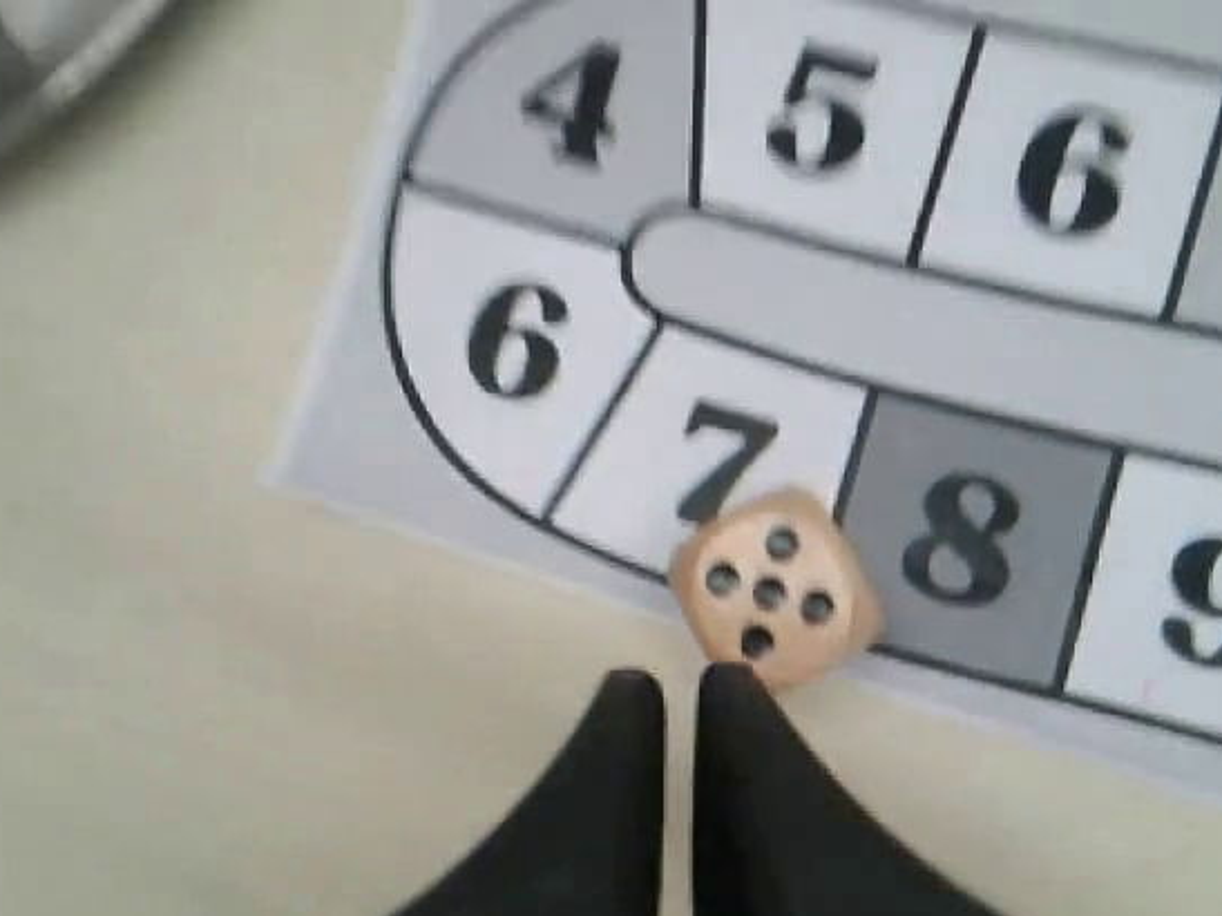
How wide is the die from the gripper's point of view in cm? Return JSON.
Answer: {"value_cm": 2.9}
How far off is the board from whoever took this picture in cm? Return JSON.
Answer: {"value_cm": 20.7}
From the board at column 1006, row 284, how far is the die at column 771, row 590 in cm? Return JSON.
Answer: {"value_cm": 7.6}
